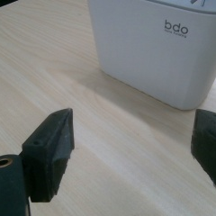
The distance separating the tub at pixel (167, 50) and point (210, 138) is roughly eleven centimetres.
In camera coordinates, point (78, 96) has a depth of twenty-five centimetres.
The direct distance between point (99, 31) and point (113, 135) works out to twelve centimetres.
